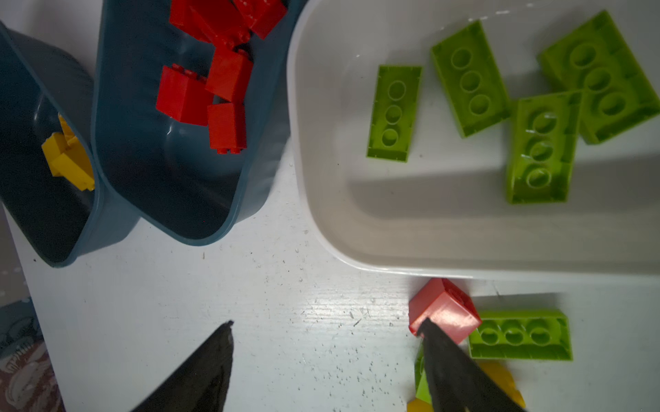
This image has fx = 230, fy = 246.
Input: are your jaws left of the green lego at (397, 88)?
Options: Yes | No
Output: Yes
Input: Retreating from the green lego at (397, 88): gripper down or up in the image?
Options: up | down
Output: down
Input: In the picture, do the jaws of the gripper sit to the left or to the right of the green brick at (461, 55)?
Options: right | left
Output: left
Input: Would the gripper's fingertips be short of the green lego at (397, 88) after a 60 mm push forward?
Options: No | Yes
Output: Yes
